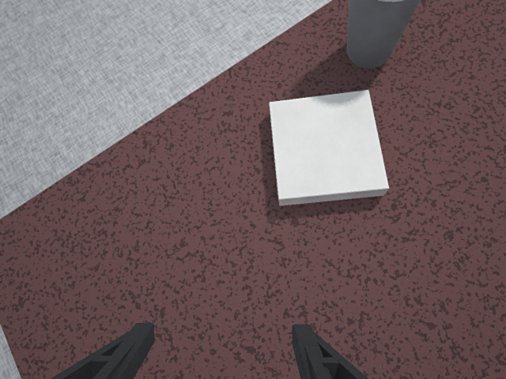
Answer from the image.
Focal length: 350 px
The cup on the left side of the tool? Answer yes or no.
no
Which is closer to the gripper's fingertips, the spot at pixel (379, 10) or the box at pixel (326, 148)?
the box
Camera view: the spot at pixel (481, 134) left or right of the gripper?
right
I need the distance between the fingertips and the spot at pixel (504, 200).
361 millimeters
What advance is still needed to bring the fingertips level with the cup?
241 millimeters
